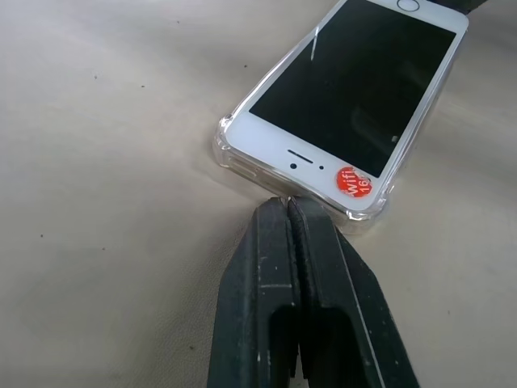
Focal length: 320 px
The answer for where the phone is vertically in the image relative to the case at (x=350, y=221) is up.
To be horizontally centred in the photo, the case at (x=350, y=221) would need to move left.
